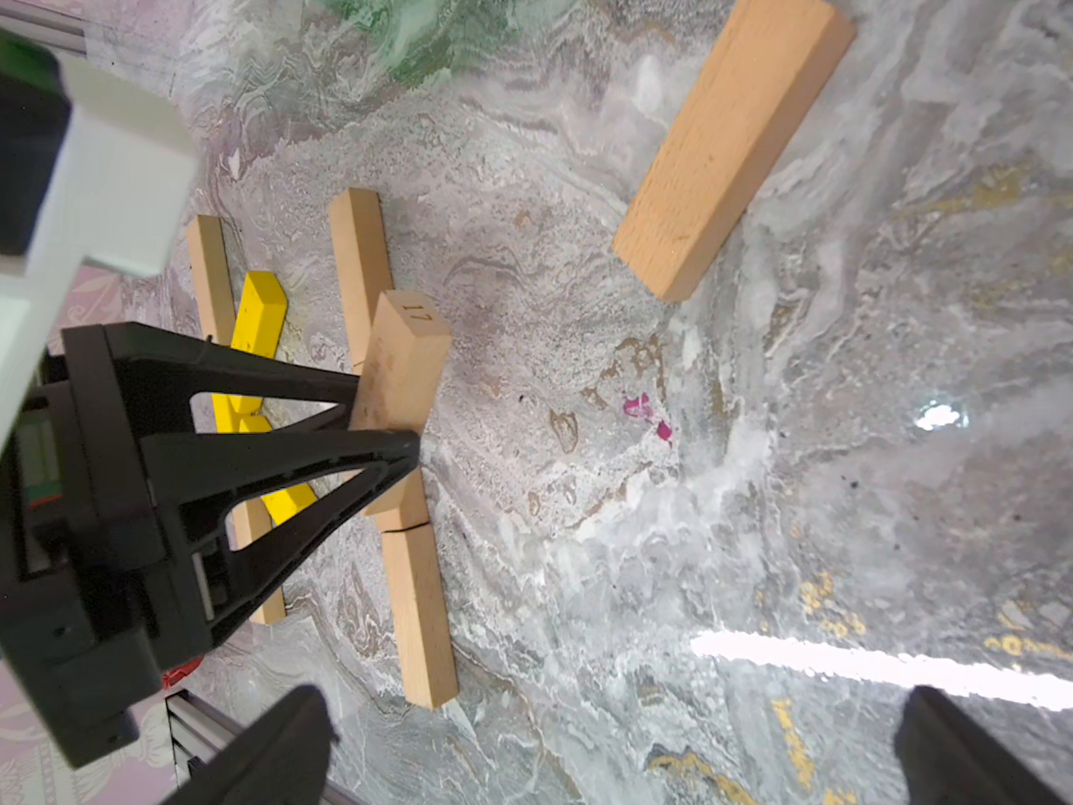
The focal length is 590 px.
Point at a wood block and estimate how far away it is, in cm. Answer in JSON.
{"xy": [783, 42], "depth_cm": 13.5}
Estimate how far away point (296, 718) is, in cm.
8.8
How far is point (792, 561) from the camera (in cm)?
16.0
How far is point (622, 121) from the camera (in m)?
0.184
